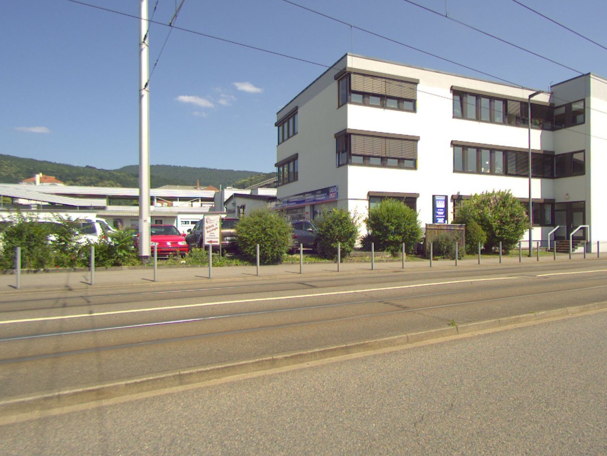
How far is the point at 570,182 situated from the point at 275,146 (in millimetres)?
22788

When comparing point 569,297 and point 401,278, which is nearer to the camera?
point 569,297

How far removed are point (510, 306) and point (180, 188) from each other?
73.3m

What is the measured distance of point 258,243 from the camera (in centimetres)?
1454

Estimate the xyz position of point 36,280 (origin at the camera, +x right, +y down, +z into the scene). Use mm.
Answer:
(-6583, 1241, 9794)

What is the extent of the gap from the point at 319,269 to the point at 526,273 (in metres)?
6.40

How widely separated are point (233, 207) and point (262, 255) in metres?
35.3

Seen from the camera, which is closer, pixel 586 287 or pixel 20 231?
pixel 586 287

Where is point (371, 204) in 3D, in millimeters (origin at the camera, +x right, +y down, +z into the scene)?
(3440, -1162, 20186)

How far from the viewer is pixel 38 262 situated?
38.4ft

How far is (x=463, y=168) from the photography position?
26.5m

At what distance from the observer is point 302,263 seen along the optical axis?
14.7 meters

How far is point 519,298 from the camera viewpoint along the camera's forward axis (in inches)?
308

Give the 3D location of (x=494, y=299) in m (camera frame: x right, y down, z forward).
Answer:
(3.71, 1.34, 7.68)

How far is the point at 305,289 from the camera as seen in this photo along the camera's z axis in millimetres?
8895

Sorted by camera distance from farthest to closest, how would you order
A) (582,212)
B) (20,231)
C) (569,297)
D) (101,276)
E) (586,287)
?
(582,212)
(20,231)
(101,276)
(586,287)
(569,297)

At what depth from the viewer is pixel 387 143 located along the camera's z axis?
79.0 ft

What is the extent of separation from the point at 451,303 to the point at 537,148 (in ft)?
88.0

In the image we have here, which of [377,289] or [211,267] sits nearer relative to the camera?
[377,289]

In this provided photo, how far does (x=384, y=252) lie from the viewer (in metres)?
19.1

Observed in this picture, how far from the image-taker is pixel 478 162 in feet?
88.1

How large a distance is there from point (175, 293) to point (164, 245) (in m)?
6.91

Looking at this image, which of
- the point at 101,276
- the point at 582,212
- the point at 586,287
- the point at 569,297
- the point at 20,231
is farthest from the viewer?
the point at 582,212
